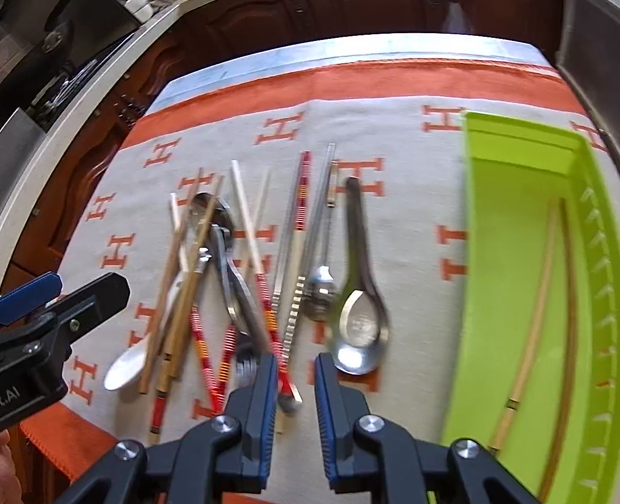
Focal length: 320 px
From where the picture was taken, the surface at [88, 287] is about 11.6 cm away.
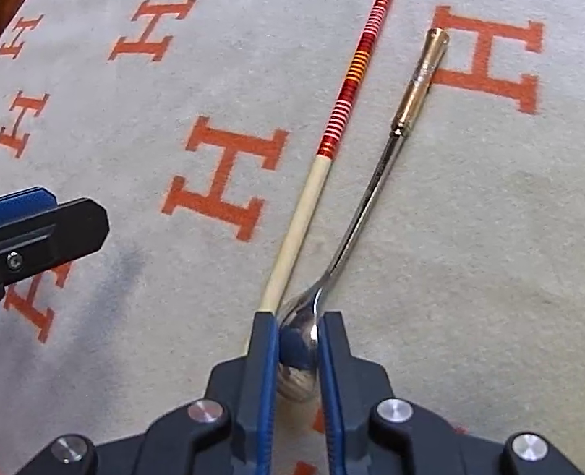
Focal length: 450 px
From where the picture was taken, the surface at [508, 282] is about 12.2 cm away.
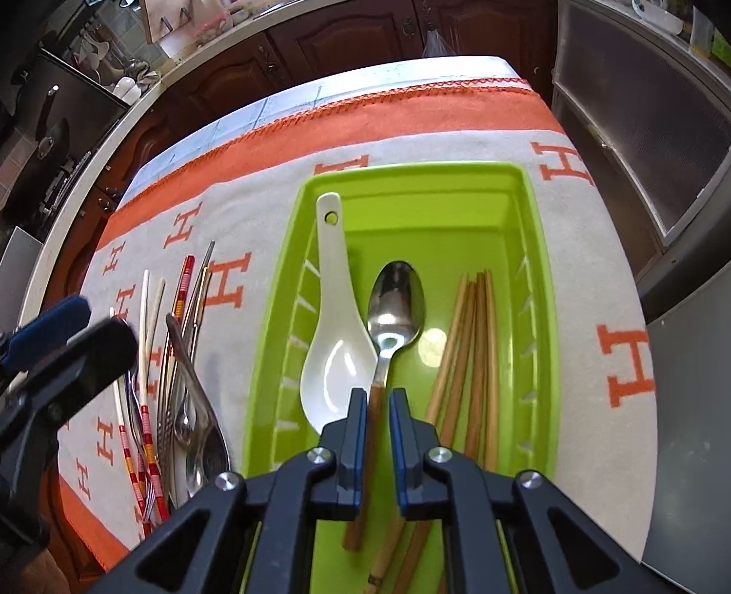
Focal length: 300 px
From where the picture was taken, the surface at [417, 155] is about 20.7 cm away.
